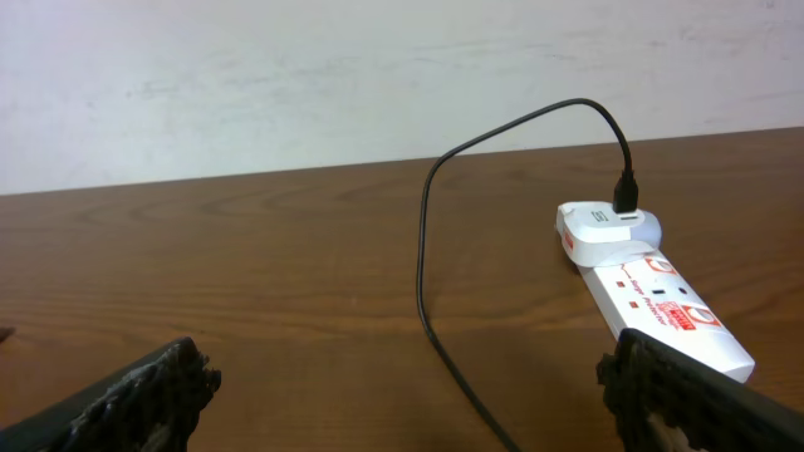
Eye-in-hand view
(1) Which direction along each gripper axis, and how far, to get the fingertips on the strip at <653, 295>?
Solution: right: 187 millimeters; down: 100 millimeters; forward: 179 millimeters
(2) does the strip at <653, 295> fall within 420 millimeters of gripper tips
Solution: yep
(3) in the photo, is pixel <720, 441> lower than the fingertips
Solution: yep
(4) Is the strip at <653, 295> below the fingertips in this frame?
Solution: nope
